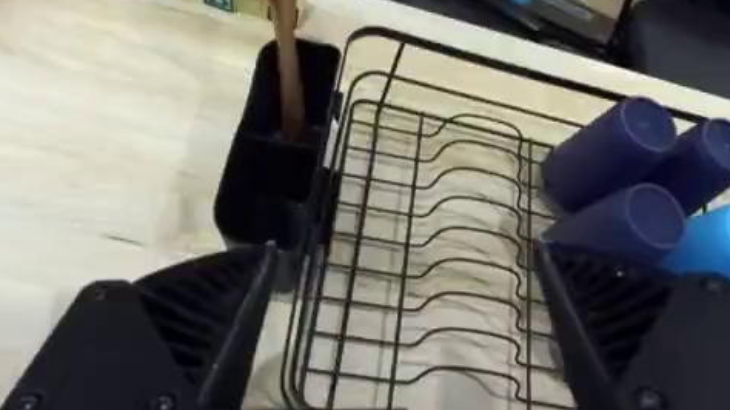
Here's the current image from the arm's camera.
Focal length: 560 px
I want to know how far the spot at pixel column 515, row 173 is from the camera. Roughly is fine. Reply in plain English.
The camera is 21 in from the spot at pixel column 515, row 173.

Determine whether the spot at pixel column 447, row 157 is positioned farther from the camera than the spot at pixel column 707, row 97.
No.

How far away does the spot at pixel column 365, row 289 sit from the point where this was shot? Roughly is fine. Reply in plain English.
18 in from the camera.

